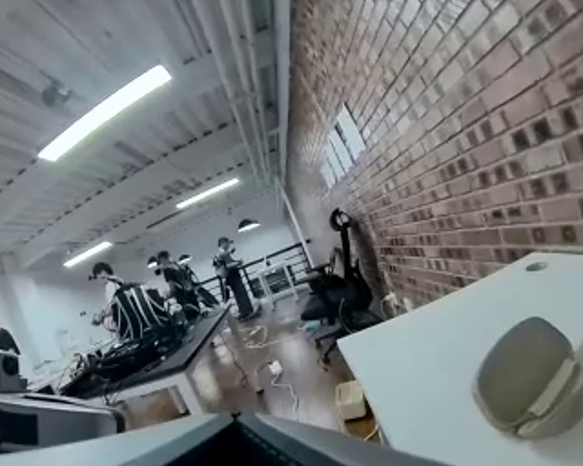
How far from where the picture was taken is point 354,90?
1.388 metres

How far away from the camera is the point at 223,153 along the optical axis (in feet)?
12.616

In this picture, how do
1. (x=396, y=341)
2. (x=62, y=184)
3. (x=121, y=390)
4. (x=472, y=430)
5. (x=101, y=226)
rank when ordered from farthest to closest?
(x=101, y=226) → (x=62, y=184) → (x=121, y=390) → (x=396, y=341) → (x=472, y=430)

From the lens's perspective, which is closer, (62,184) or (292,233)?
(62,184)

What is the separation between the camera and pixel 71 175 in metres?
2.763

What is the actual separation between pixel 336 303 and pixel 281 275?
2021mm

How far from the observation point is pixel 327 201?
2980 mm

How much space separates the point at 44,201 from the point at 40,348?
8.014 ft

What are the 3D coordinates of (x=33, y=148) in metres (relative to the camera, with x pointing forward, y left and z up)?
(2.094, 2.564, 1.006)

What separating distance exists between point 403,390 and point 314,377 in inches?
73.24

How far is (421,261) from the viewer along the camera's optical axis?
1388mm

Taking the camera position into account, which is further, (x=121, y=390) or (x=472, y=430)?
(x=121, y=390)

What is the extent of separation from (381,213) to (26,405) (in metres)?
1.774

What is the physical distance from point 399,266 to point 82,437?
1.783 metres

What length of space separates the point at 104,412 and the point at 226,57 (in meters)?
2.513

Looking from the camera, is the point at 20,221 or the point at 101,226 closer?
the point at 20,221

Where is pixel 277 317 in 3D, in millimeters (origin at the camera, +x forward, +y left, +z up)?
(3776, 173, -1190)

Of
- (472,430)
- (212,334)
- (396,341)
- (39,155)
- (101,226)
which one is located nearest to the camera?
(472,430)

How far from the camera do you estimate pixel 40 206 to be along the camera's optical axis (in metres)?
2.882

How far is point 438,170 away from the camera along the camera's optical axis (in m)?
1.010

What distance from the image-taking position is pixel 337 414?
1.448 metres

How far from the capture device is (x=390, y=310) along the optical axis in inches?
82.22

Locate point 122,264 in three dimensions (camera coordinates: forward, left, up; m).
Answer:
(3.883, 2.686, -0.449)
